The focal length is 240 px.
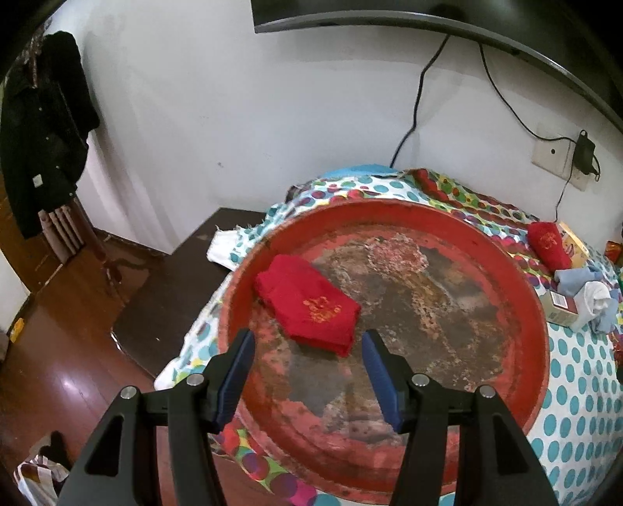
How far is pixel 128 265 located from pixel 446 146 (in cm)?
151.8

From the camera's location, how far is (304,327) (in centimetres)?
17.7

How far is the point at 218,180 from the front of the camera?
63.3 centimetres

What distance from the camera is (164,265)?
0.52 metres

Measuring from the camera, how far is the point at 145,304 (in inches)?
17.27

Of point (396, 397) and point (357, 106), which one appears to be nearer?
point (396, 397)

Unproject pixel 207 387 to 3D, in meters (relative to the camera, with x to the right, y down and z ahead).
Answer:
(-0.035, 0.041, 0.071)

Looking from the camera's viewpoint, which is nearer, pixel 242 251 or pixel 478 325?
pixel 478 325

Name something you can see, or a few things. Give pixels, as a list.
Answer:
- yellow box (574, 245)
- spotted cloth (584, 374)
- round red tray (522, 296)

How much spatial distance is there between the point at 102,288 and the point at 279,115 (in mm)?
1583

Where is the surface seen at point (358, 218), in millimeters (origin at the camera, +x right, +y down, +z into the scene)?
(69, -68, 313)

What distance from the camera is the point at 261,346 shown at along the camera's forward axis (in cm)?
20.8

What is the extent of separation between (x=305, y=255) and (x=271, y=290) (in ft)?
0.31

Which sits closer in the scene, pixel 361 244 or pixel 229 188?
pixel 361 244

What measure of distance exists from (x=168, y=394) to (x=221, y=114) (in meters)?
0.61

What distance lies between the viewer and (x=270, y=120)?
1.483 ft

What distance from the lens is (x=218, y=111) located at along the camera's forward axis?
1.540ft

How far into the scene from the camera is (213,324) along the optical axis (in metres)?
0.23
